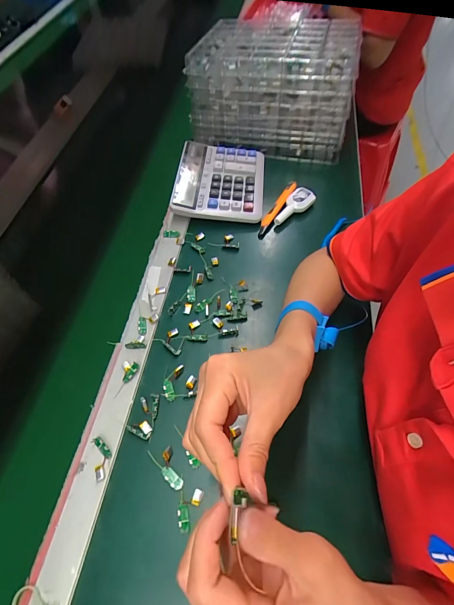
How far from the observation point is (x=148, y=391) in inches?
16.48

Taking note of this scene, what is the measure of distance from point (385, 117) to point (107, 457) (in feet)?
3.844

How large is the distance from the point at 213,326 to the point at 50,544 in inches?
11.80

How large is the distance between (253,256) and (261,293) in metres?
0.069

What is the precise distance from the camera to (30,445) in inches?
23.10

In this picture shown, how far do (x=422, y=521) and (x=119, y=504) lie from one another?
11.35 inches

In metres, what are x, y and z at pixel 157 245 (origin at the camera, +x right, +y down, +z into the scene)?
(-0.117, -0.096, 0.560)

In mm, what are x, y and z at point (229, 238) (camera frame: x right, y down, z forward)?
(4, -106, 549)

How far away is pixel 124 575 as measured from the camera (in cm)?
32.9

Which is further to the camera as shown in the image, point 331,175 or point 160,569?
point 331,175

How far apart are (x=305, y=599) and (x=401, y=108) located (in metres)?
1.254

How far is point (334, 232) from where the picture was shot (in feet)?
1.784

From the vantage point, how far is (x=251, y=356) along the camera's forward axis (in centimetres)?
24.0

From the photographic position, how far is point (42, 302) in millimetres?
1992

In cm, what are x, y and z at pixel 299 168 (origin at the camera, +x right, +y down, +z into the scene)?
(14.4, -26.5, 65.4)

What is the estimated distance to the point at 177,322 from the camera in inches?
18.76

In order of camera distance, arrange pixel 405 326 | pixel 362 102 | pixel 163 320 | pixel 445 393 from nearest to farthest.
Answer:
pixel 445 393
pixel 405 326
pixel 163 320
pixel 362 102

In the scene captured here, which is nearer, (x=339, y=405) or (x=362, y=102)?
(x=339, y=405)

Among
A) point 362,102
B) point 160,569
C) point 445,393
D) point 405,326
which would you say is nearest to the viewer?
point 445,393

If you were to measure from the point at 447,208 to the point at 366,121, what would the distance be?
0.897 metres

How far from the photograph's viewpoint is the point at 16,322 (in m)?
0.485

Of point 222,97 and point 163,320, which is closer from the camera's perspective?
point 163,320

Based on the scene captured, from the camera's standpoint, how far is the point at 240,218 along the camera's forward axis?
1.822 feet
